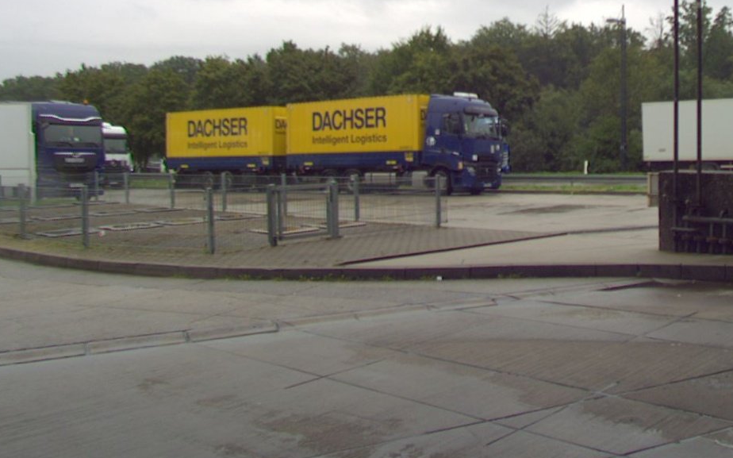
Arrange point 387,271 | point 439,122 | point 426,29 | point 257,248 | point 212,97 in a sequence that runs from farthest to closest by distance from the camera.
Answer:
point 212,97, point 426,29, point 439,122, point 257,248, point 387,271

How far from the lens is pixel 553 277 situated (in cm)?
933

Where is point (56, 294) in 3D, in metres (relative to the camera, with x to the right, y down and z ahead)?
(-3.47, 0.69, 9.92)

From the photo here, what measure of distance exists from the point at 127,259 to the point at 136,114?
62589mm

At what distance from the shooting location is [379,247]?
12.0 meters

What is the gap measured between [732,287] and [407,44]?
49.4 meters

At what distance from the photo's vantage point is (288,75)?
61242mm

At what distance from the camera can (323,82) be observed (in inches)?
2348

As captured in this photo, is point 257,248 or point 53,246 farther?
point 53,246

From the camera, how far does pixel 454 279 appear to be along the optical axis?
951 centimetres

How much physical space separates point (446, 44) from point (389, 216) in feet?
147

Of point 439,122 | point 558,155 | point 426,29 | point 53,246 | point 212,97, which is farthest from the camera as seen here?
point 212,97

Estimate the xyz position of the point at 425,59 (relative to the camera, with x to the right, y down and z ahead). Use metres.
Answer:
(4.00, -11.26, 53.54)

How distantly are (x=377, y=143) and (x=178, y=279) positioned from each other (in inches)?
896

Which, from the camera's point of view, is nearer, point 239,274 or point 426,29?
point 239,274

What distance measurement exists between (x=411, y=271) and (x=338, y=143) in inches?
995

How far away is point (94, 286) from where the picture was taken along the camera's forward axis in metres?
10.6

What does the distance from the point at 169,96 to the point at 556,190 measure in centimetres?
4589

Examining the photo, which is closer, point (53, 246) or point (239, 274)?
point (239, 274)

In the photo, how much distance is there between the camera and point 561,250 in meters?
10.9

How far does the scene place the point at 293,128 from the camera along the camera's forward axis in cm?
3661

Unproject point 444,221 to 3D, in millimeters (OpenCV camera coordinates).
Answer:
(1439, -126, 14538)

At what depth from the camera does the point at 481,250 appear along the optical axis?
36.8 feet
